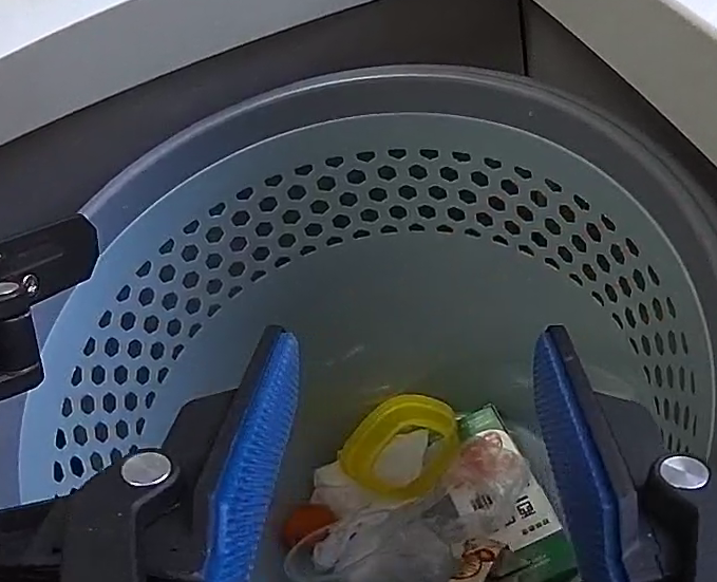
Q1. Work out whether the orange peel @ column 306, row 524 or the point at column 159, row 204 is the more distant one.
A1. the orange peel @ column 306, row 524

Q2. The perforated blue-grey trash bin @ column 370, row 196 — depth?
A2. 30.9 cm

Q3. The point at column 455, row 500 or the point at column 176, row 568, farther from camera?
A3. the point at column 455, row 500

Q4. Find the depth of the point at column 703, row 143.
A4. 15.3 cm

Q5. Tell me how far it is between the point at column 703, row 143 and the perforated blue-grey trash bin @ column 370, row 196.
A5. 17.8 cm

